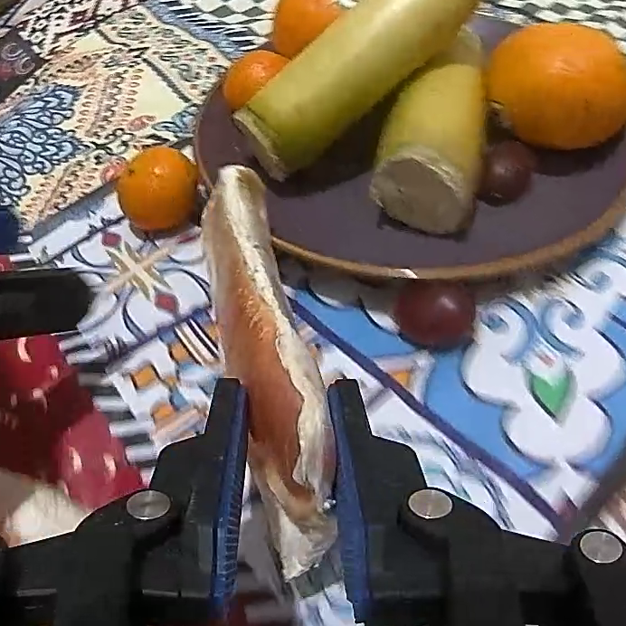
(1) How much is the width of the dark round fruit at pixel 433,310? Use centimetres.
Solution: Somewhere near 2.5 cm.
